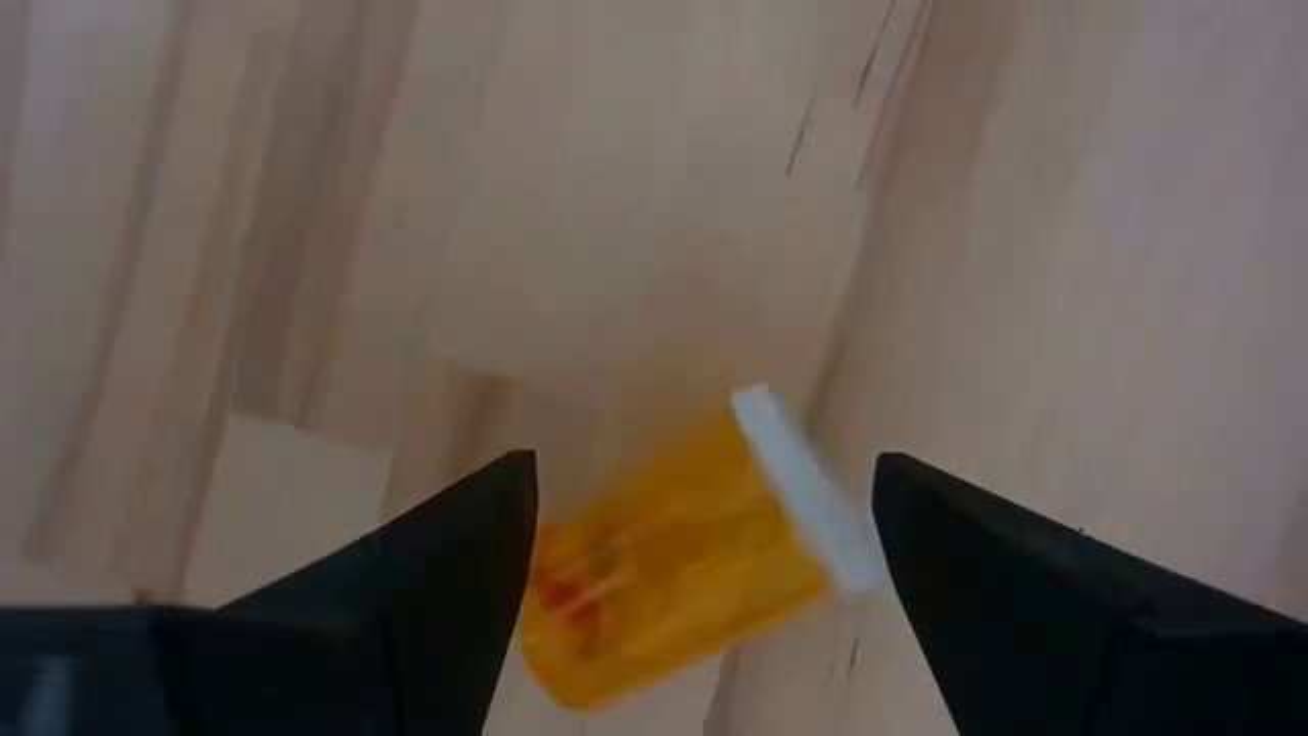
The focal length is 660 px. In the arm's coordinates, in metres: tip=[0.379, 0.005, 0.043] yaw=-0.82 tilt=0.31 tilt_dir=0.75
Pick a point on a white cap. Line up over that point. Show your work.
White cap: at (808, 491)
Spot straight below the gripper: (701, 447)
Error right in the image ≈ 0.026 m
Error up in the image ≈ -0.010 m
Image right, in the arm's axes = (cos(yaw), sin(yaw)) = (cos(-0.82), sin(-0.82)) = (0.682, -0.731)
Image up, in the arm's axes = (-sin(yaw), cos(yaw)) = (0.731, 0.682)
Move = error right × image right + error up × image up = 0.026 × (0.682, -0.731) + (-0.010) × (0.731, 0.682) = (0.010, -0.026) m
Goal = tip + move = (0.379, 0.005) + (0.010, -0.026) = (0.389, -0.021) m
Distance to move = √(0.010² + (-0.026)²) = 0.028 m
Lined up already (within 0.02 m)? 0.028 ≥ 0.02, so no
